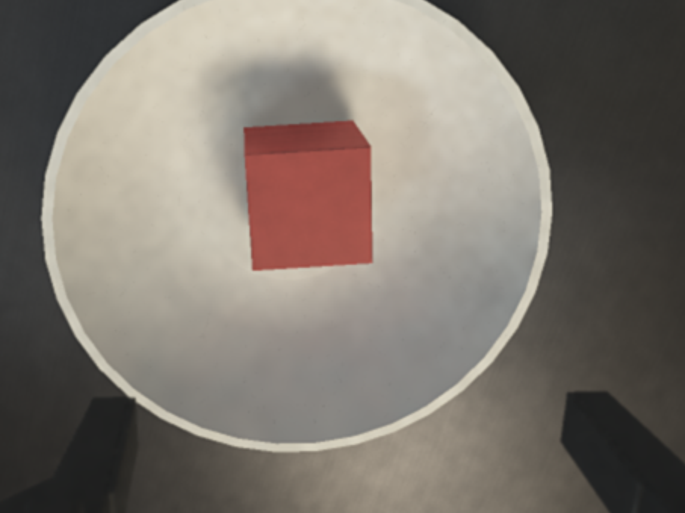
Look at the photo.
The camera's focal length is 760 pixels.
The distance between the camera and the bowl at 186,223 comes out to 10.2 in.
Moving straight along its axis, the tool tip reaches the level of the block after 4.1 in.
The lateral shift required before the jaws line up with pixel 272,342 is 0.2 in to the left.
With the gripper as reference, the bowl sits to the left.
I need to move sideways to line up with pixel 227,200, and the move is 0.8 in to the left.
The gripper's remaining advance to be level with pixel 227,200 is 5.5 in.
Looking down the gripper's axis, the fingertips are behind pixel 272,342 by 5.2 in.
